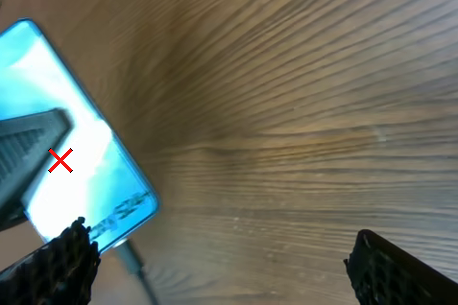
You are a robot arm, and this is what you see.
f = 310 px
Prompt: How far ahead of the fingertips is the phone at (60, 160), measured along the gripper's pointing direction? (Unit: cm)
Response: Around 10.3 cm.

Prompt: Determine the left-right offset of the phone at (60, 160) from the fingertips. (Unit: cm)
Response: 11.1 cm left.

